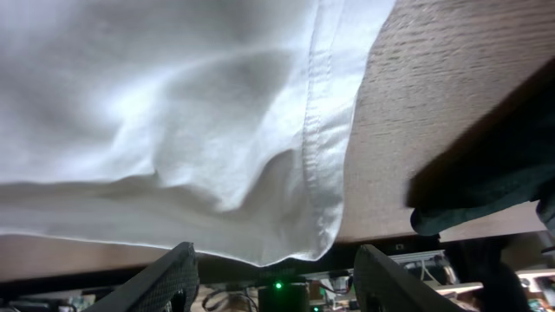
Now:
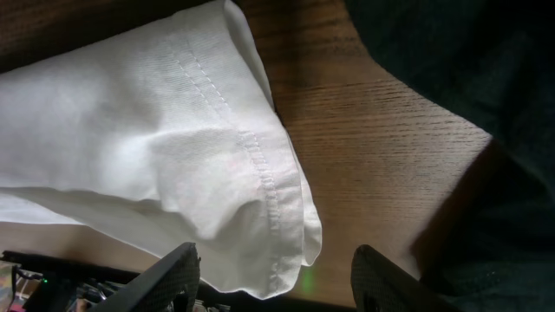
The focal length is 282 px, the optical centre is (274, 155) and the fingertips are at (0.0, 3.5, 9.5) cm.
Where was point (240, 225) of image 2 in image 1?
[270, 185]
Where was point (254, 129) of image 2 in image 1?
[334, 48]
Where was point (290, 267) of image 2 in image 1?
[334, 218]
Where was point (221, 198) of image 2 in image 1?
[257, 154]
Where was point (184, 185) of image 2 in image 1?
[216, 144]
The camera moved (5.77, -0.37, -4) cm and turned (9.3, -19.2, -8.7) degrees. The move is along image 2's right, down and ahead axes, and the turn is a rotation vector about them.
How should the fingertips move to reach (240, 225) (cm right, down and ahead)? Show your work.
Match in image 1: (270, 185)
Lens distortion: small
Corrected for the turn = (270, 185) rotated by (-9.3, 19.2, 8.7) degrees = (360, 242)
Shift in x = 360 - 240 = 120 px
Pixels from centre = 360 - 274 = 86 px
Depth = (focal length · move right - pixels from centre · move ahead) / shift = (282 · 5.77 - 86 · (-4)) / 120 = (1627.14 - (-344)) / 120 = 1971.14 / 120 = 16.4 cm
Right of the camera = (x - centre x) · depth / focal length = (240 - 274) · 16.4 / 282 = -2.0 cm
Down from the camera = (y - centre y) · depth / focal length = (225 - 155) · 16.4 / 282 = 4.1 cm
From the fingertips = (right, down, depth) - fingertips = (-2.0, 4.1, 16.4) - (0.0, 3.5, 9.5) = (-2.0, 0.6, 6.9) cm
Between the fingers? no
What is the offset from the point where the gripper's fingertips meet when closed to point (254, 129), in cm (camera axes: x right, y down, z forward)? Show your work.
Match in image 1: (334, 48)
Lens distortion: small
Corrected for the turn = (334, 48) rotated by (-9.3, 19.2, 8.7) degrees = (453, 105)
Shift in x = 453 - 254 = 199 px
Pixels from centre = 453 - 274 = 179 px
Depth = (focal length · move right - pixels from centre · move ahead) / shift = (282 · 5.77 - 179 · (-4)) / 199 = (1627.14 - (-716)) / 199 = 2343.14 / 199 = 11.8 cm
Right of the camera = (x - centre x) · depth / focal length = (254 - 274) · 11.8 / 282 = -0.8 cm
Down from the camera = (y - centre y) · depth / focal length = (129 - 155) · 11.8 / 282 = -1.1 cm
From the fingertips = (right, down, depth) - fingertips = (-0.8, -1.1, 11.8) - (0.0, 3.5, 9.5) = (-0.8, -4.6, 2.3) cm
Between the fingers? no
